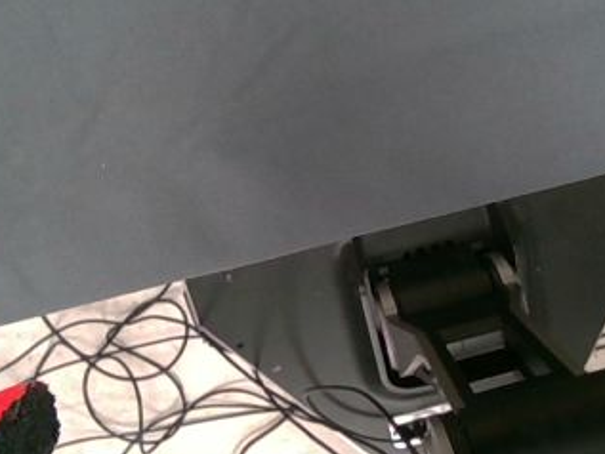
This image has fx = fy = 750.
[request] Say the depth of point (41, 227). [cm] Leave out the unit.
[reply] 24.4
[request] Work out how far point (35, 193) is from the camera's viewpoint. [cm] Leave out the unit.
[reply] 23.9
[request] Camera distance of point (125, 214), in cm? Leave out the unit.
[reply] 24.5
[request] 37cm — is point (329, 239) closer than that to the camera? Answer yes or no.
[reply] Yes
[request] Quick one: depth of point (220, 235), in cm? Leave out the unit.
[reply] 25.1
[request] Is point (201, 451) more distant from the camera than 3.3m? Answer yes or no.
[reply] No
